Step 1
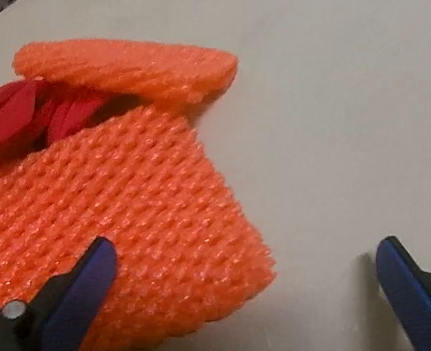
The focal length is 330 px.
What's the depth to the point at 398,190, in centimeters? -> 13.2
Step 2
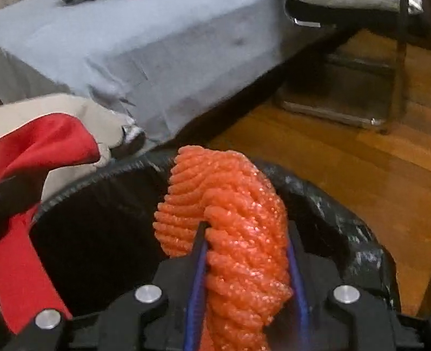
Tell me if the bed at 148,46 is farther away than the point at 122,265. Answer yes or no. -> yes
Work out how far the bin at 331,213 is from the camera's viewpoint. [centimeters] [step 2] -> 24.9
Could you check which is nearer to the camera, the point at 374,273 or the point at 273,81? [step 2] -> point at 374,273
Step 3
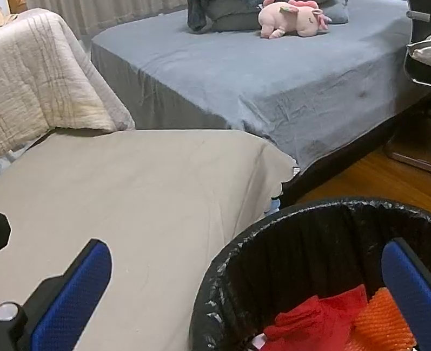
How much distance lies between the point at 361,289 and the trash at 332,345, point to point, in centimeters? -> 10.1
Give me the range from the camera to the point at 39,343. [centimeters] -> 7.0
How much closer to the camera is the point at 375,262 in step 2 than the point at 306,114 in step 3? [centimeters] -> 78.2
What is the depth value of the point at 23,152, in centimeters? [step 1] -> 14.2
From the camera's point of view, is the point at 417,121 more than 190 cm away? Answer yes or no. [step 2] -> no
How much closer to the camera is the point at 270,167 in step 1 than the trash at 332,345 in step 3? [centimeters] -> 20.5
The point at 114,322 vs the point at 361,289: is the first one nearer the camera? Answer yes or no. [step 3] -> yes
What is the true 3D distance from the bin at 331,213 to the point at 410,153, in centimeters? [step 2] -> 96.4
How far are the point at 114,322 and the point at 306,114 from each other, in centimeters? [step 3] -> 83.3
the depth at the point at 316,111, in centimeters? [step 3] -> 100.8
